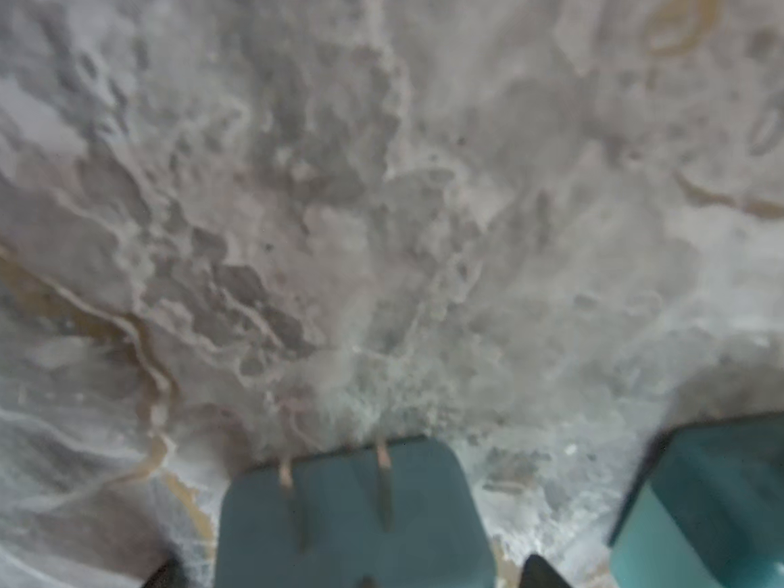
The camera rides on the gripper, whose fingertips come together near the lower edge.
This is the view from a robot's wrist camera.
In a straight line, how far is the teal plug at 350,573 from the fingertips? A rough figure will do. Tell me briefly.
Something like 29 millimeters.
